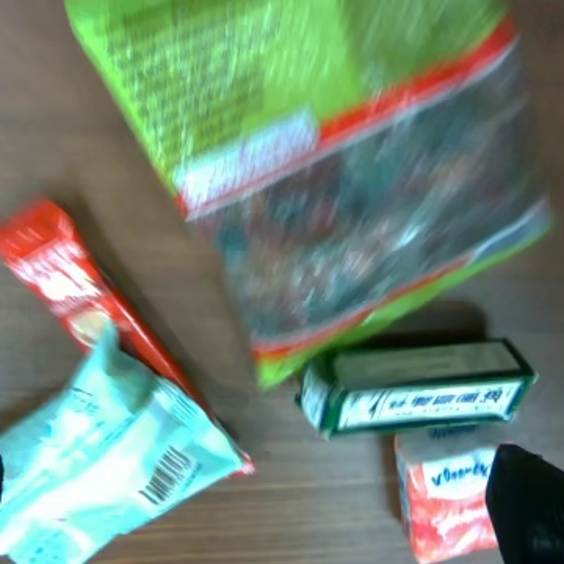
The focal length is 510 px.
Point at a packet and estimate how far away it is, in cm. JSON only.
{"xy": [118, 448], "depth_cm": 19.7}
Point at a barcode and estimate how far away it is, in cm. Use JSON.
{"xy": [174, 470], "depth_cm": 21.0}
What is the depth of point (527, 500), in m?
0.082
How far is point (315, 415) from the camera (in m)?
0.222
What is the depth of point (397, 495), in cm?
28.1
